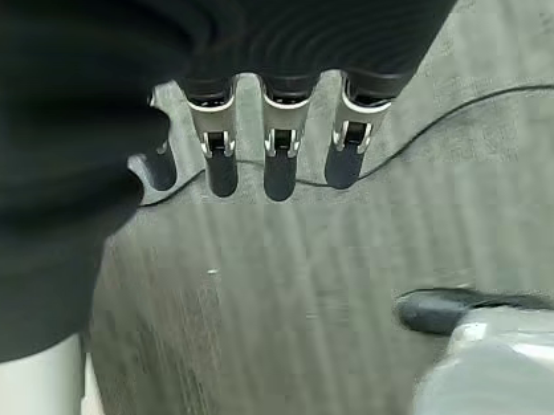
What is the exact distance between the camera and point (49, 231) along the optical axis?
5.2cm

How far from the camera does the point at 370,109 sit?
0.146 m

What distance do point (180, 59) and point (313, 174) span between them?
2.099ft

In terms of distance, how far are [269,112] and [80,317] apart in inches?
4.39

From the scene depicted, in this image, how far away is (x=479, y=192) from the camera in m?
0.628

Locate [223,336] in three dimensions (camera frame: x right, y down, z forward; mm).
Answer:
(-105, 251, 787)

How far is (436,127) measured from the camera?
643 millimetres

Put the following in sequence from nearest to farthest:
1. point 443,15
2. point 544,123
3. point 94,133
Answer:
point 94,133 < point 443,15 < point 544,123

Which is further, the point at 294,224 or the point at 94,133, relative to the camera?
the point at 294,224

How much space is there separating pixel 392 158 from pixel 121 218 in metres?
0.635

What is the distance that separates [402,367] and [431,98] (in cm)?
41.7

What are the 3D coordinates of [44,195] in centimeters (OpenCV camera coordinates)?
(-2.9, -0.1, 5.0)

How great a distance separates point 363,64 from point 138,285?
834 millimetres

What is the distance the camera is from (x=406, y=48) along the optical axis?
9.5 centimetres

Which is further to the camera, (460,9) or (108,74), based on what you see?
(460,9)

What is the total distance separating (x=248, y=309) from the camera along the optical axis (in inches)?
30.09

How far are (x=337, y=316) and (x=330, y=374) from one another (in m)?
0.108

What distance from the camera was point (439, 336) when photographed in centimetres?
64.6

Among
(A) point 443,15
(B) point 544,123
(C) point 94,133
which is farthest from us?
(B) point 544,123

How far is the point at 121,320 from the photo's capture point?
34.33 inches

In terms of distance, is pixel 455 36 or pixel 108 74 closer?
pixel 108 74

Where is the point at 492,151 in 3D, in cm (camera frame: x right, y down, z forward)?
(29.8, -7.5, 62.2)

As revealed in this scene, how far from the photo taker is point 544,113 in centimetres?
60.1
